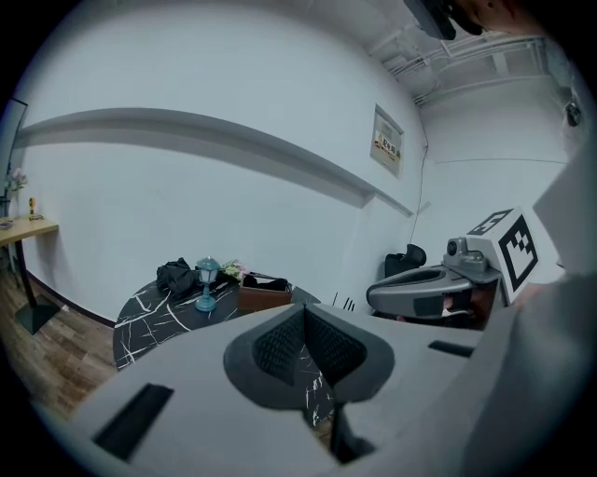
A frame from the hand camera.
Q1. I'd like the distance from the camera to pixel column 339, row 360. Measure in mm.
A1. 64 millimeters

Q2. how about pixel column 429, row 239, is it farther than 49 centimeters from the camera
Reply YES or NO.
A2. YES

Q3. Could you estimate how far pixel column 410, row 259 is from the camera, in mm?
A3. 1042 millimeters

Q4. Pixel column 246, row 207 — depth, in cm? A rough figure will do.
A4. 76 centimeters

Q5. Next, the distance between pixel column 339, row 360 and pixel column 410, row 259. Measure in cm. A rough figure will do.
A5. 137 centimeters

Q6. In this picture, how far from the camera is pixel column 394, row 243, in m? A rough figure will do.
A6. 1.24 meters

